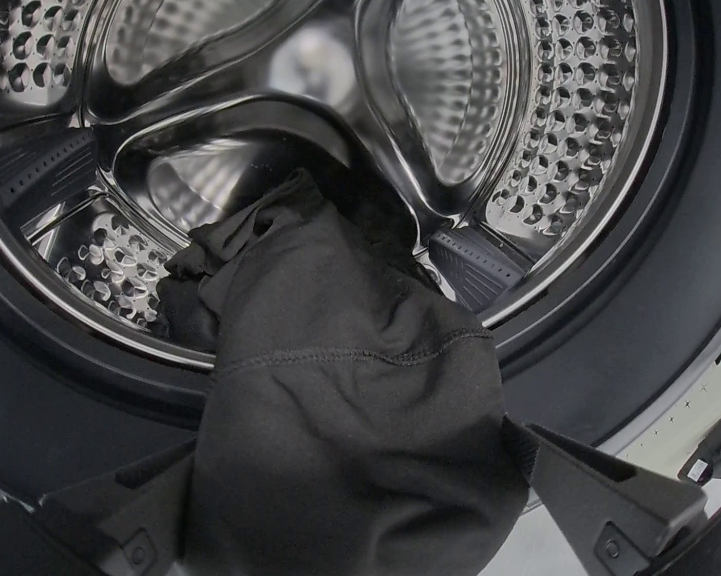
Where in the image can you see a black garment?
[348,472]

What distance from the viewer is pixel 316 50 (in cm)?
18.2

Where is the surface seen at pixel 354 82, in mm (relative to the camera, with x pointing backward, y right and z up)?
(-210, -7, 191)

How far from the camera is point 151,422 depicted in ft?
0.242

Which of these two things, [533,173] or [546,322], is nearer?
[546,322]

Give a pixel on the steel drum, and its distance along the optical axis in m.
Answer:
(453, 52), 0.229 m

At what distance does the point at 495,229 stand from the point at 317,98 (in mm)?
252

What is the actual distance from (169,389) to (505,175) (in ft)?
1.244

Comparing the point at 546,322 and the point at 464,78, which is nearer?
the point at 546,322

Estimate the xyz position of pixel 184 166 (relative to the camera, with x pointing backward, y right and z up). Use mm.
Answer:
(-252, -198, 136)

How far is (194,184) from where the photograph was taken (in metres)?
0.272

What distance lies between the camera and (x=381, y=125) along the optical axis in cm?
24.7

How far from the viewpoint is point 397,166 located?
0.283 meters

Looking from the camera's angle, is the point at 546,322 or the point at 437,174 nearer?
the point at 546,322

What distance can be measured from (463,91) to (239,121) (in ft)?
0.826

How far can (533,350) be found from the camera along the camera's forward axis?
0.111 m

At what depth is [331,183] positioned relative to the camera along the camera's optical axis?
291 mm

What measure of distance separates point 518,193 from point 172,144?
0.394m

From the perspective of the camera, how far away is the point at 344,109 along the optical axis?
22.7cm
